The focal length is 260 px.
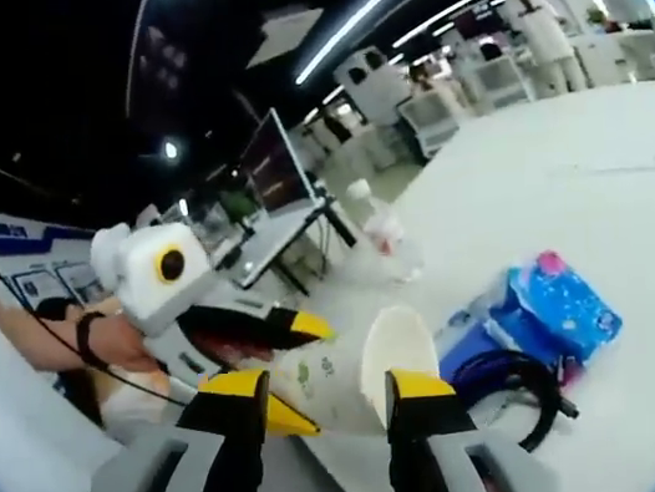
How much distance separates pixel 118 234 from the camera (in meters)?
0.150

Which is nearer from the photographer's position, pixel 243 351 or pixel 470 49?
pixel 243 351

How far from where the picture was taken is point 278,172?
65.0 cm

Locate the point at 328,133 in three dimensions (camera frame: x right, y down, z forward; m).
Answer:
(0.020, -1.928, 4.252)

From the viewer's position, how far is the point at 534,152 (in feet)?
1.421

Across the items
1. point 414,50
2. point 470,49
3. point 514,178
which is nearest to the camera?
point 514,178

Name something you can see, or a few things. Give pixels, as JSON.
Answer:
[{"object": "looped black cable", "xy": [518, 384]}]

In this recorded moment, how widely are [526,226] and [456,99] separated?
6.990 feet

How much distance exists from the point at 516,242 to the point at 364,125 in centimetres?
398.2

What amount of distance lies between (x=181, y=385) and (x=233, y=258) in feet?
2.191

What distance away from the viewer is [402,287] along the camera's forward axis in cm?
41.5

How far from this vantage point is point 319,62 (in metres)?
3.745

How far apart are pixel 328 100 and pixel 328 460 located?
15.804 ft

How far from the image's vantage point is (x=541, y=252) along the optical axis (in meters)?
0.265

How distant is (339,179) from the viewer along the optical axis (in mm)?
4366

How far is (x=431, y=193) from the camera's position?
0.625 m

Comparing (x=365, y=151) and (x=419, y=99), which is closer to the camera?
(x=419, y=99)

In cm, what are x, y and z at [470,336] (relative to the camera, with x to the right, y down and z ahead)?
(15.7, 10.0, 24.8)
